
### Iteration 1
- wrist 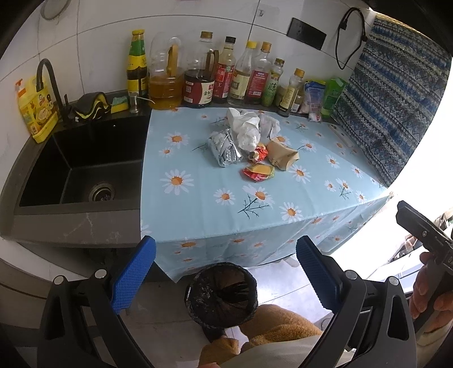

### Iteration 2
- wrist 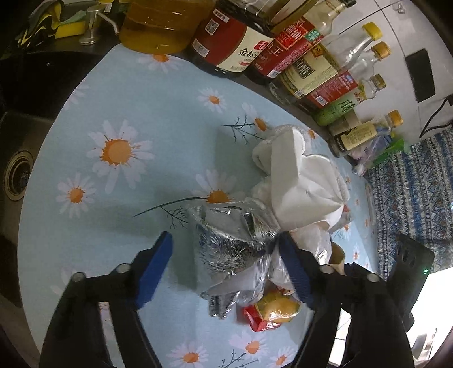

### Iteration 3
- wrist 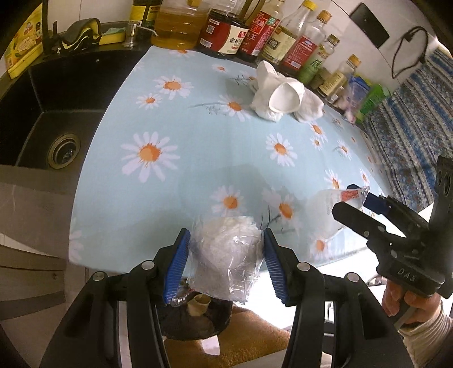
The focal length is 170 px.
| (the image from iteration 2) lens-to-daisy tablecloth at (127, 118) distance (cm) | 13.9 |
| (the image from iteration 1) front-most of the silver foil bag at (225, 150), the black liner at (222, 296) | silver foil bag |
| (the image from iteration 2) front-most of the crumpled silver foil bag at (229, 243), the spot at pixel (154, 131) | crumpled silver foil bag at (229, 243) |
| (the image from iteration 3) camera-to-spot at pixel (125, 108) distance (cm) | 18.4 |
